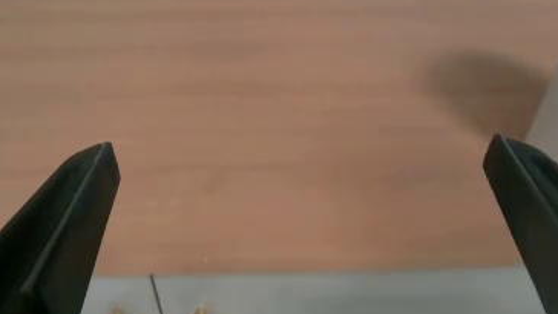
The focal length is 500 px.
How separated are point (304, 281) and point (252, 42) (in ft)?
1.254

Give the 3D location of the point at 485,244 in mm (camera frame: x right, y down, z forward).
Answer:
(169, 72, 410)

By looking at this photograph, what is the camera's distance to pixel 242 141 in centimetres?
50.8

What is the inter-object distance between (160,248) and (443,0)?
62.5 cm

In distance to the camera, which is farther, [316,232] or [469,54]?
[469,54]

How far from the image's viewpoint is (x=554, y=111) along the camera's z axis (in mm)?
436

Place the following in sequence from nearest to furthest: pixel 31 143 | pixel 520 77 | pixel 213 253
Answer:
pixel 213 253, pixel 31 143, pixel 520 77

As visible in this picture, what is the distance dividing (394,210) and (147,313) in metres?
0.234

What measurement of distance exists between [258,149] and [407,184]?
148mm

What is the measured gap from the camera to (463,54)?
2.169 ft

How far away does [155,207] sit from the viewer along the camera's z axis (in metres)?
0.435

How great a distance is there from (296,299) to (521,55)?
1.524ft

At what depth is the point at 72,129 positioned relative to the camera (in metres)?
0.518

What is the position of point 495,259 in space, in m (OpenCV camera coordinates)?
(0.174, 0.083, 0.401)

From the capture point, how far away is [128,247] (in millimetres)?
400

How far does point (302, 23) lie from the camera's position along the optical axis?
720mm

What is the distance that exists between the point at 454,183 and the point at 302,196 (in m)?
0.144

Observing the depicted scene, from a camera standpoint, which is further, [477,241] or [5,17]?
[5,17]

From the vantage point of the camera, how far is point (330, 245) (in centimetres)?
40.6

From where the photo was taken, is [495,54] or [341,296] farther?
[495,54]

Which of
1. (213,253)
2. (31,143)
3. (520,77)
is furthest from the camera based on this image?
(520,77)

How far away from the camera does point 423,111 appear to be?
558 millimetres

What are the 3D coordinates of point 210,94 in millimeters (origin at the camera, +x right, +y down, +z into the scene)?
(-80, -72, 574)
